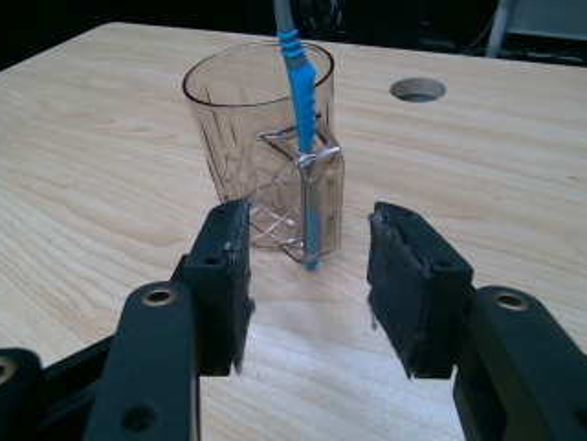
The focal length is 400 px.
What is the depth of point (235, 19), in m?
1.67
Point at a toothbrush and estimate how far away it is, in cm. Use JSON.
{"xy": [301, 72], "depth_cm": 15.7}
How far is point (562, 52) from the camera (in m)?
1.62
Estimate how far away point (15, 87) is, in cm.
51.1
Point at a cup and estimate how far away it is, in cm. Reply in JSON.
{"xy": [237, 83], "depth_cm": 23.8}
